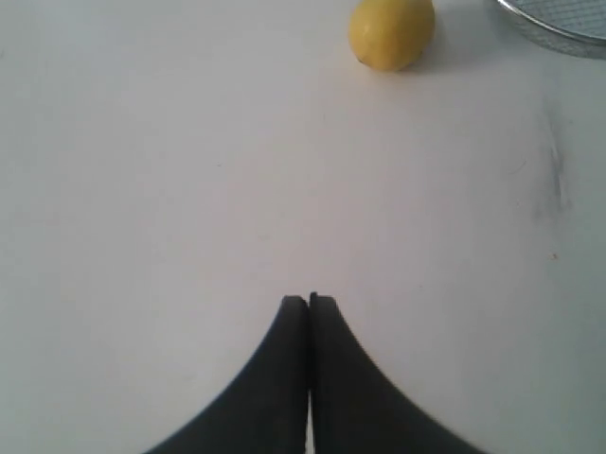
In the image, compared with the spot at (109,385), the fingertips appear higher.
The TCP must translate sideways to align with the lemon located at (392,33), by 60 mm right.
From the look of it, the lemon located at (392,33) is 317 mm from the camera.
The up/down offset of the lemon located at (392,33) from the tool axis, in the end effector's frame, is 70 mm up.
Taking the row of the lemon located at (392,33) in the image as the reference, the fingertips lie below it.
